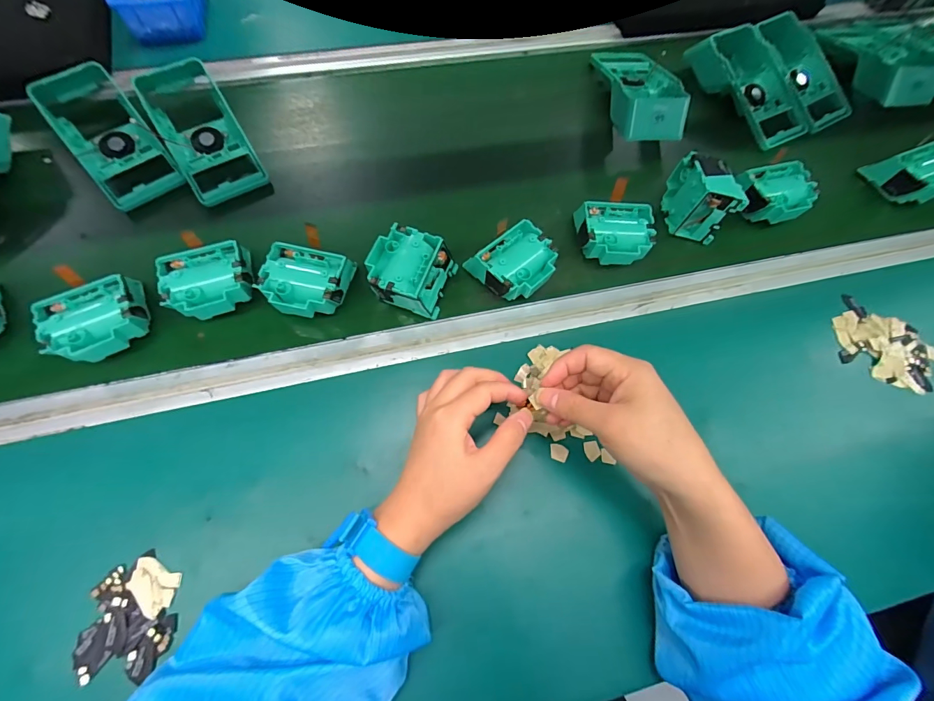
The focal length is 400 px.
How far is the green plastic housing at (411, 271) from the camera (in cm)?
41.0
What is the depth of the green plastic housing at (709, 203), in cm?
44.6
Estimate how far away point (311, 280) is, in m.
0.383
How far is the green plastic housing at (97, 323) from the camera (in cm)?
37.5
